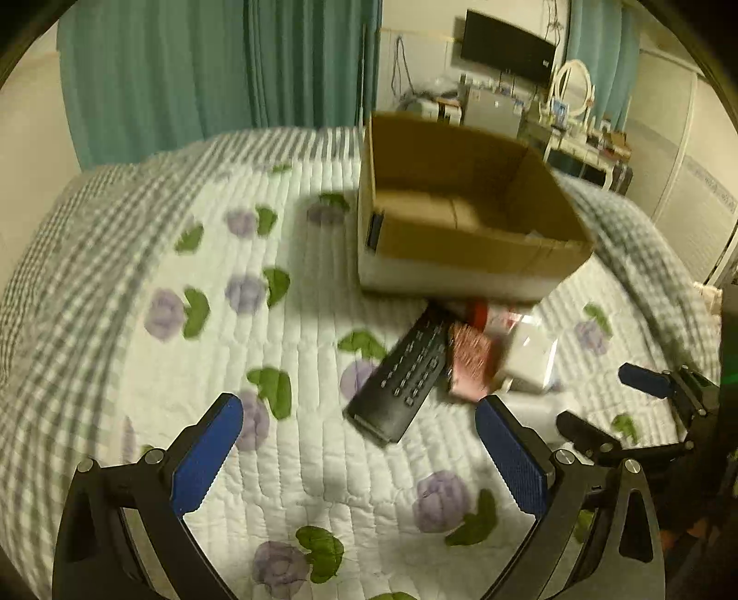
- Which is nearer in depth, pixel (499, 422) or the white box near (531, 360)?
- Pixel (499, 422)
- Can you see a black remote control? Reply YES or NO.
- YES
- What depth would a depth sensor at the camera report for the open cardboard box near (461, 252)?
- 0.195m
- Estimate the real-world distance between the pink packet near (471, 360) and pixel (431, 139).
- 0.254m
